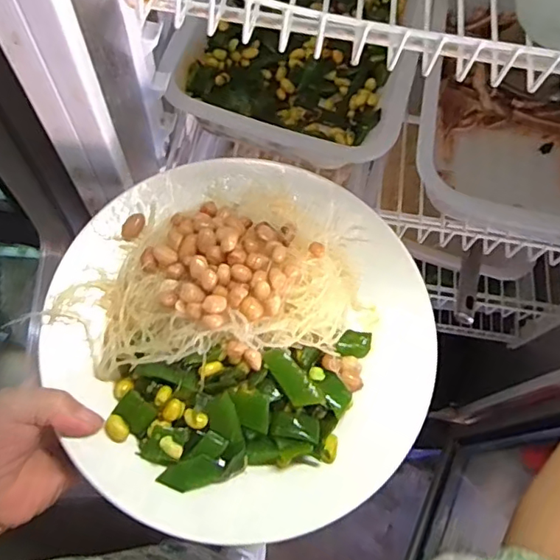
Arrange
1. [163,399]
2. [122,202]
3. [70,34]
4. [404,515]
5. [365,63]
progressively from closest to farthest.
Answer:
[70,34]
[163,399]
[122,202]
[365,63]
[404,515]

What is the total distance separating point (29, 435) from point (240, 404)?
123 millimetres

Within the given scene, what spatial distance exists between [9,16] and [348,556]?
54.57 inches

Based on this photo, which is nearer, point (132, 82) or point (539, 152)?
point (132, 82)

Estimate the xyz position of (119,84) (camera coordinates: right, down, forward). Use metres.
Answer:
(-0.111, -0.136, 0.365)

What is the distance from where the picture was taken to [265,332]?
330mm

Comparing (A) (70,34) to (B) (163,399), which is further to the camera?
(B) (163,399)

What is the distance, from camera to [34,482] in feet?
1.047

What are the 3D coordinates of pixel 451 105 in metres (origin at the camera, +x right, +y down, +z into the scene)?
(0.167, -0.170, 0.527)

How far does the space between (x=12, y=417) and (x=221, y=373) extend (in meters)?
0.120

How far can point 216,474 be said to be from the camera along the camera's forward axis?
317 millimetres

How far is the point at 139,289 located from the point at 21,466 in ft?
0.411

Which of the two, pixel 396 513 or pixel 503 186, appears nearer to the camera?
pixel 503 186

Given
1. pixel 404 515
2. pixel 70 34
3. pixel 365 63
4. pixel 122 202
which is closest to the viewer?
pixel 70 34

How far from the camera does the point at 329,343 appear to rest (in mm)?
338

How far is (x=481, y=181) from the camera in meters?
0.521

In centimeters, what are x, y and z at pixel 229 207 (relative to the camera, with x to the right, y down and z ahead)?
(-3.6, -5.2, 37.9)

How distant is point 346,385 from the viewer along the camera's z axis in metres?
0.344

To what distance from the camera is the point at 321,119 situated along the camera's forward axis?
20.31 inches

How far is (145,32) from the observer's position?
37.4 cm

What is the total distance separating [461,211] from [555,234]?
86mm

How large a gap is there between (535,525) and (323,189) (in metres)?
0.273

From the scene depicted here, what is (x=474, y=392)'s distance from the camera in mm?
1063
